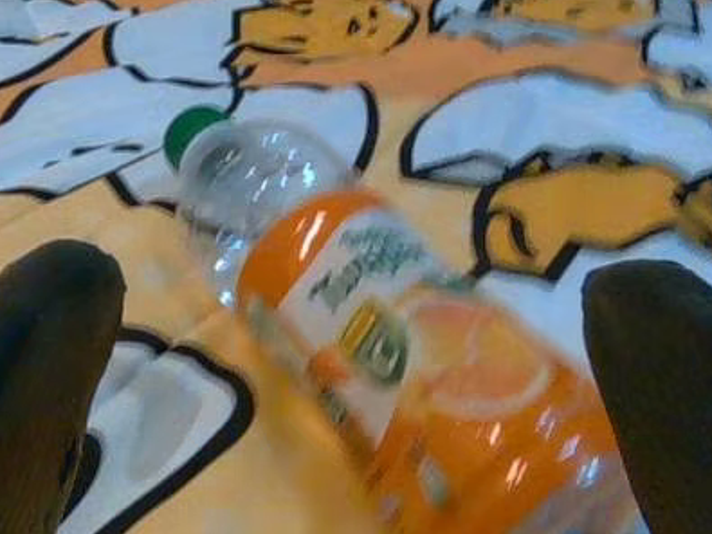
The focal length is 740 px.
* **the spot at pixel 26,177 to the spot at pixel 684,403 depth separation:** 20 cm
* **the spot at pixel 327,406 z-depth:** 18 cm
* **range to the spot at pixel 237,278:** 21 cm
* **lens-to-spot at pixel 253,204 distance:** 22 cm
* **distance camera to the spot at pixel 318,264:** 19 cm
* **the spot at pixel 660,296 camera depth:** 9 cm
